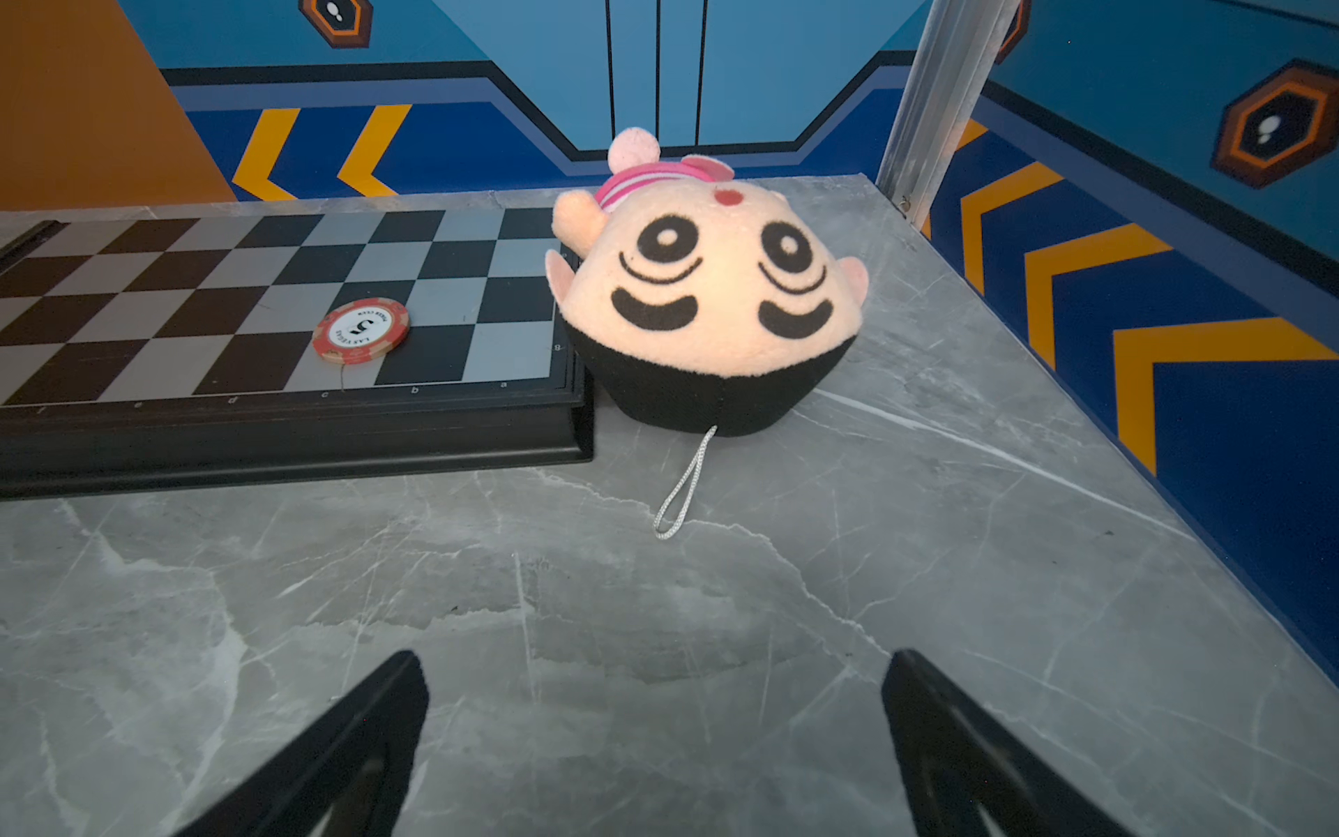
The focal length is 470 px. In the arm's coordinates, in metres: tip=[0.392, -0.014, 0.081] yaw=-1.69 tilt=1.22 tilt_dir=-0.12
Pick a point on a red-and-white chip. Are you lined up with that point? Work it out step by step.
Red-and-white chip: at (365, 326)
Spot straight below the gripper: (649, 745)
Offset right in the picture: about -0.129 m
Offset up in the picture: about 0.142 m
Picture right, in the arm's axes = (cos(yaw), sin(yaw)) = (cos(-1.69), sin(-1.69)) = (-0.119, -0.993)
Picture up, in the arm's axes = (-sin(yaw), cos(yaw)) = (0.993, -0.119)
Move = offset right * picture right + offset up * picture up = -0.129 * (-0.119, -0.993) + 0.142 * (0.993, -0.119) = (0.156, 0.111) m
Goal = tip + move = (0.392, -0.014) + (0.156, 0.111) = (0.548, 0.097) m
Length of the move = sqrt(0.156^2 + 0.111^2) = 0.191 m
Lined up (within 0.02 m)? 0.191 >= 0.02, so no
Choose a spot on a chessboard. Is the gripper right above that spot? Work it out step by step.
Chessboard: at (169, 381)
Spot straight below the gripper: (649, 745)
Offset right in the picture: about -0.199 m
Offset up in the picture: about 0.112 m
Picture right, in the arm's axes = (cos(yaw), sin(yaw)) = (cos(-1.69), sin(-1.69)) = (-0.119, -0.993)
Picture up, in the arm's axes = (-sin(yaw), cos(yaw)) = (0.993, -0.119)
Move = offset right * picture right + offset up * picture up = -0.199 * (-0.119, -0.993) + 0.112 * (0.993, -0.119) = (0.135, 0.184) m
Goal = tip + move = (0.392, -0.014) + (0.135, 0.184) = (0.527, 0.170) m
Length of the move = sqrt(0.135^2 + 0.184^2) = 0.228 m
Lined up (within 0.02 m)? 0.228 >= 0.02, so no
